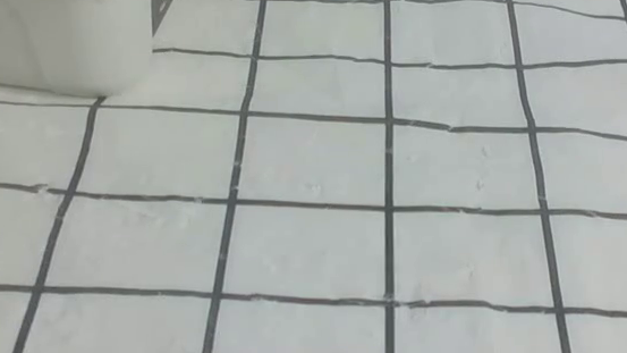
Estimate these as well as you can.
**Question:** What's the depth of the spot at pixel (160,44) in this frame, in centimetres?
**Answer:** 41.7cm

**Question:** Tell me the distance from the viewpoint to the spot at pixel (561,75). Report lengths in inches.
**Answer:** 15.6in

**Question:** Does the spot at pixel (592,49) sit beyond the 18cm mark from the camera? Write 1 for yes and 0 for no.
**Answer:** 1

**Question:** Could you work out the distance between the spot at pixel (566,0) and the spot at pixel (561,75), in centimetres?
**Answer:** 7.4cm

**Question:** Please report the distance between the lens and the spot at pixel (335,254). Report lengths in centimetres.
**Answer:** 32.2cm

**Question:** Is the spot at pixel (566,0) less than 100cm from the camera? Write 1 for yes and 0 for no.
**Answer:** 1

